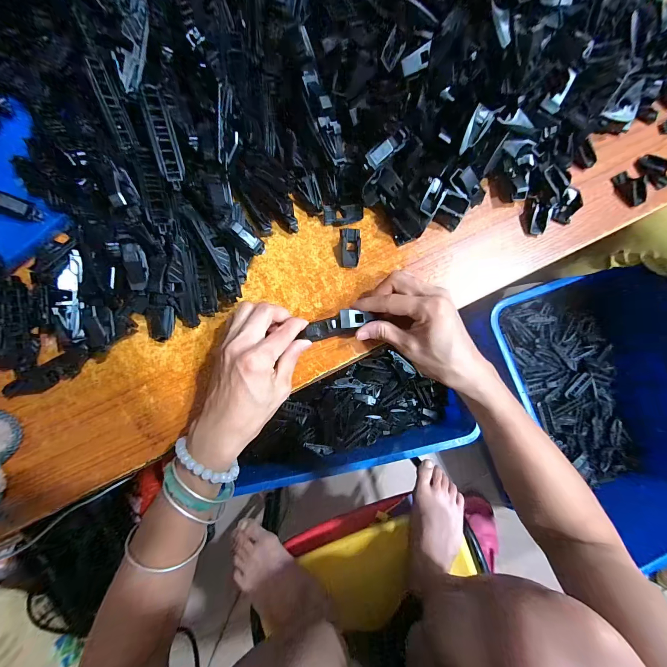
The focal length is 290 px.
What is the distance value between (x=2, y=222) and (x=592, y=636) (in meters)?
0.530

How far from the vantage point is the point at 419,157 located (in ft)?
0.964

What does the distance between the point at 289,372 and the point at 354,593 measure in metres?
0.405

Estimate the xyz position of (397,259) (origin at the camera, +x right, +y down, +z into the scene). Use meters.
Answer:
(0.068, -0.078, 0.311)

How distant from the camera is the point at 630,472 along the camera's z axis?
847 mm

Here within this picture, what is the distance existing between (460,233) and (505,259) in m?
0.054

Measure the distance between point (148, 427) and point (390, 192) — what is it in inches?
12.79

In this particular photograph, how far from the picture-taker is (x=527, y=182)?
0.312 m

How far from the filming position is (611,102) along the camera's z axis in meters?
0.311

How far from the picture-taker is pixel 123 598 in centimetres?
22.8

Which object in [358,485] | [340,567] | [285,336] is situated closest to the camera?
[285,336]

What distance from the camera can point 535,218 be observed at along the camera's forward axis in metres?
0.315

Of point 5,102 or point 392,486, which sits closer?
point 5,102

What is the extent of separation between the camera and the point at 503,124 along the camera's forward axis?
283 millimetres

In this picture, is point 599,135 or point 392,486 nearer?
point 599,135

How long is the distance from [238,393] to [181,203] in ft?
0.565

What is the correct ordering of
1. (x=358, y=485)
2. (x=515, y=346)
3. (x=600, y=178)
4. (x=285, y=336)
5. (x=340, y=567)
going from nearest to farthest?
1. (x=285, y=336)
2. (x=600, y=178)
3. (x=340, y=567)
4. (x=515, y=346)
5. (x=358, y=485)

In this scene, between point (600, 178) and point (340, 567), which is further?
point (340, 567)

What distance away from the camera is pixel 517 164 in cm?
30.9

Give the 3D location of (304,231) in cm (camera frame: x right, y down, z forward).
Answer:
(-3.1, -10.7, 30.9)

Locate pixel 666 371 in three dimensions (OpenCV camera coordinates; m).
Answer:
(0.783, 0.090, 0.692)

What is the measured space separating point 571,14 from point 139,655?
63.2cm

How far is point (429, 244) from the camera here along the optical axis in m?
0.315
